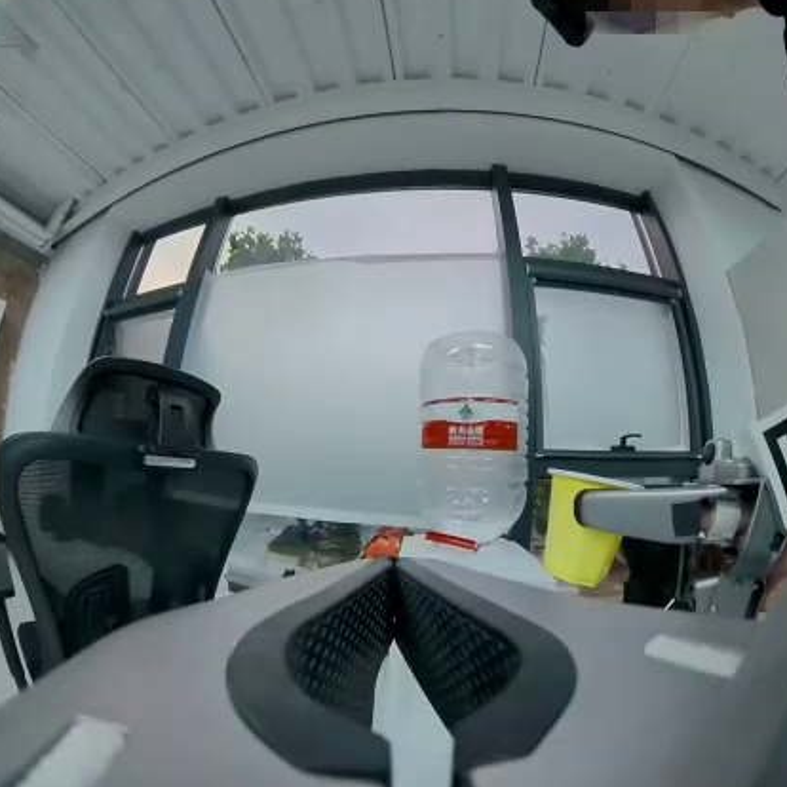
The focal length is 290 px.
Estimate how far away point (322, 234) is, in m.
1.307
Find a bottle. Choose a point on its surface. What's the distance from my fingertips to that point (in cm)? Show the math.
Where the fingertips would meet: at (408, 557), depth ≈ 11.0 cm
Bottle: at (474, 436), depth ≈ 51.2 cm
Forward = object depth − fingertip depth = 51.2 − 11.0 = 40.2 cm
Right of the fingertips ≈ 14.9 cm
Down from the fingertips ≈ -3.4 cm
Straight-line distance = √(forward² + right² + down²) = √(40.2² + 14.9² + (-3.4)²) = 43.0 cm
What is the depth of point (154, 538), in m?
0.426
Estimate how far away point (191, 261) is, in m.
1.302
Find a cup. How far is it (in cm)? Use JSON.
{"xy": [578, 533], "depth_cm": 17.6}
